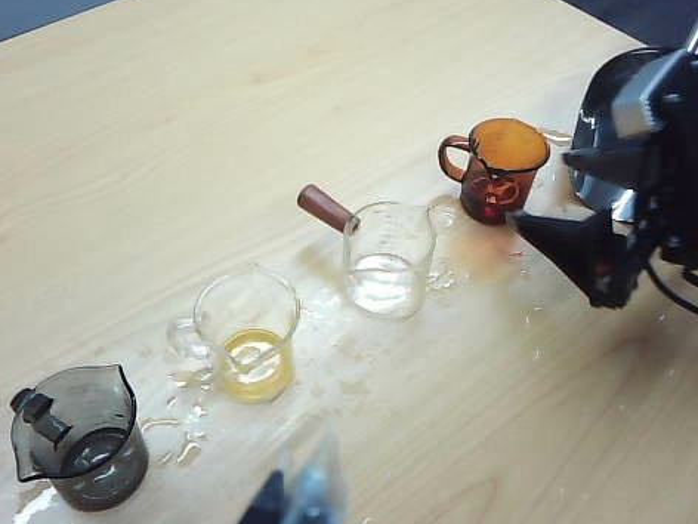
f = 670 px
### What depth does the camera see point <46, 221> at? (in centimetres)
49.9 centimetres.

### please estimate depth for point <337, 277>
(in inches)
18.9 inches.

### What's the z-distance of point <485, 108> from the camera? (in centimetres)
60.5 centimetres.

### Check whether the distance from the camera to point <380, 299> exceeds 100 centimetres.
Nope.

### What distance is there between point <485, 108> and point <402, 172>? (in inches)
4.7 inches.

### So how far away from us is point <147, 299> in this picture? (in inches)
18.1 inches.

